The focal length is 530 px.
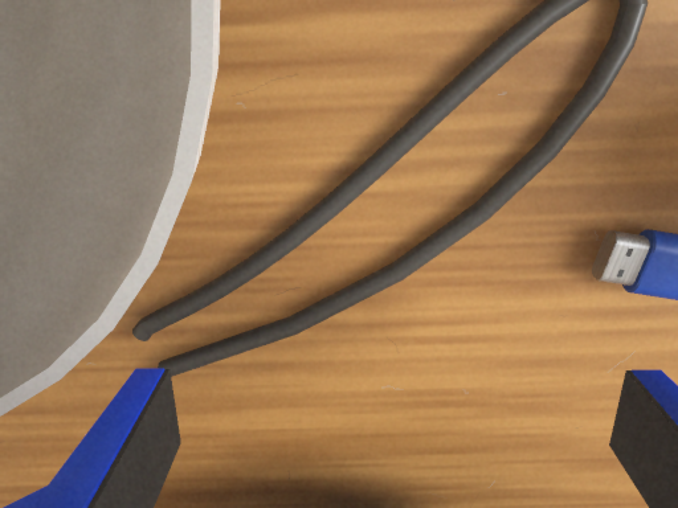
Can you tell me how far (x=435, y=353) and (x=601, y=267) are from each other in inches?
2.24

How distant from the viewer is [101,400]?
7.22 inches

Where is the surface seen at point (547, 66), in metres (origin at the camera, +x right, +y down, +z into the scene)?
(0.054, -0.049, 0.139)

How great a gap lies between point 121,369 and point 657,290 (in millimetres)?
169

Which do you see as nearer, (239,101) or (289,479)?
(239,101)

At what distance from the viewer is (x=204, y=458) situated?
0.635ft

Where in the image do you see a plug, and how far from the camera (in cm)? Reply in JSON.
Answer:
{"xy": [640, 262], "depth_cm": 15.2}

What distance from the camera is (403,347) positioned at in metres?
0.174

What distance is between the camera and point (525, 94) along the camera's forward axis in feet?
0.464

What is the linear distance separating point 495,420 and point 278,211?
0.105m

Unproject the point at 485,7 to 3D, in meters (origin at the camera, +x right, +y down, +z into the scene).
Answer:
(0.037, -0.062, 0.133)

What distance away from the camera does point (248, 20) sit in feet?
0.443

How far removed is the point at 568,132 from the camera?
5.49 inches

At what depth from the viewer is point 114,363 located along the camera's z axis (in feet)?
0.582

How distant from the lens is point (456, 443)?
0.190 meters

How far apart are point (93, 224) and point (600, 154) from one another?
134 mm

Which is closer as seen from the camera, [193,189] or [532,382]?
[193,189]

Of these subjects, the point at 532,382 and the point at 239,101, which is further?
the point at 532,382
